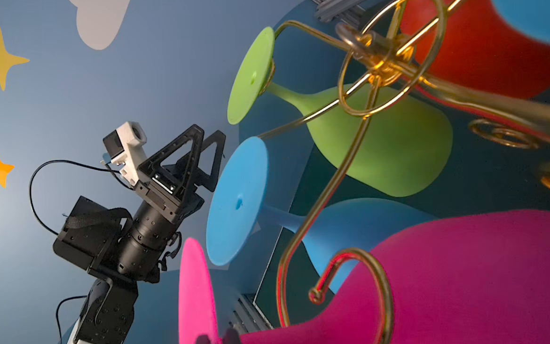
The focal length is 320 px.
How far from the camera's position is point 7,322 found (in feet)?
1.932

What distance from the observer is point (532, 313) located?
4.86 inches

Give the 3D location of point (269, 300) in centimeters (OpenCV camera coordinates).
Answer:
(-2.0, 26.6, 72.2)

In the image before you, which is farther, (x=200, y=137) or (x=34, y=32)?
(x=34, y=32)

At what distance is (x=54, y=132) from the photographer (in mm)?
587

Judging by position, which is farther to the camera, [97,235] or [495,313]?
[97,235]

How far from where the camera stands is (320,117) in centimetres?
26.5

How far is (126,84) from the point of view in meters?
0.640

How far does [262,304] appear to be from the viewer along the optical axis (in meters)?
0.739

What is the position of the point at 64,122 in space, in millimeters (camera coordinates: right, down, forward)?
(-443, -100, 593)

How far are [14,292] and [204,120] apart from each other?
0.549 m

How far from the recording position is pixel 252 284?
845 millimetres

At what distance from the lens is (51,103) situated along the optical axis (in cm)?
57.7

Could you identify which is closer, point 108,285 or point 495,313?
point 495,313

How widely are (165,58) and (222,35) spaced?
5.59 inches

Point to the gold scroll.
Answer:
[389,314]

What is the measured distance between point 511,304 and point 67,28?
74.4 centimetres

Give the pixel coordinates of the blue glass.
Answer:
(236, 201)

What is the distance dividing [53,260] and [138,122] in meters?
0.342
